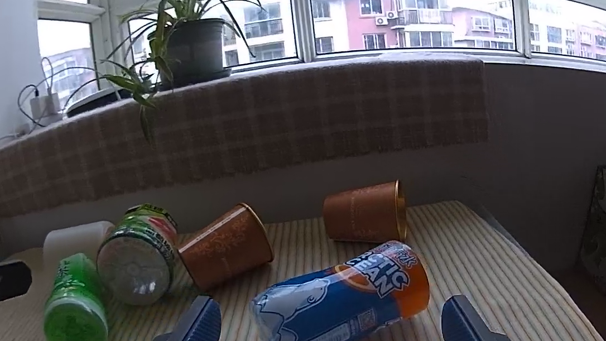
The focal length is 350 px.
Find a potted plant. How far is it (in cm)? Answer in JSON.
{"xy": [188, 47], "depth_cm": 49.9}
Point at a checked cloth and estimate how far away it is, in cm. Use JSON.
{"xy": [238, 133], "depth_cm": 44.2}
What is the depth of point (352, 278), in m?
0.235
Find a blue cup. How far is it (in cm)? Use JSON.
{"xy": [341, 303], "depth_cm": 22.0}
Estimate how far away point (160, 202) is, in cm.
47.0
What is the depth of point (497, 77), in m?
0.443
